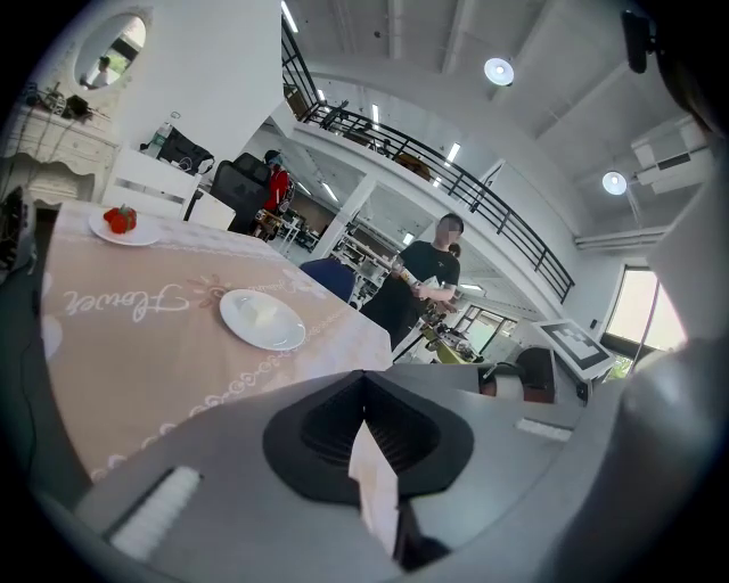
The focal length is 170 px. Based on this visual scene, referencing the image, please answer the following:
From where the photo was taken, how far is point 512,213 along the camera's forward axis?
8.839 ft

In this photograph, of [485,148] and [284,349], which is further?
[485,148]

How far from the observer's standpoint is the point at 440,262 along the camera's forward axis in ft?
4.018

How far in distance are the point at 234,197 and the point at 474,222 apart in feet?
11.057

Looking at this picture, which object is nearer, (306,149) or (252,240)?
(252,240)

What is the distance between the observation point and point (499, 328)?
404.3cm

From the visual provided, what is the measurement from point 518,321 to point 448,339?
392.5 centimetres

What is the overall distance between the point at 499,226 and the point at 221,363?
13.510 ft

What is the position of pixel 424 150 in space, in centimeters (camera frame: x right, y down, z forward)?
(122.4, -285.9, 288.0)

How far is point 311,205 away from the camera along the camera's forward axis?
4.924m

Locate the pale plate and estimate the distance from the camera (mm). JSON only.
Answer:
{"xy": [263, 319], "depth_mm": 256}

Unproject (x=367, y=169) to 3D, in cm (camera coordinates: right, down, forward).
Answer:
(4.6, -221.8, 279.4)

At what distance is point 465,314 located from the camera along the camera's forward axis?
4.746 meters

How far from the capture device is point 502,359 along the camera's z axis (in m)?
3.355

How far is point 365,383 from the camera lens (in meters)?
0.096

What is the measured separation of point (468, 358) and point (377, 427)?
63.64 inches

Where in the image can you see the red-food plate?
(124, 227)

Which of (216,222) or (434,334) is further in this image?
(434,334)

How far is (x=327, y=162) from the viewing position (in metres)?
3.241
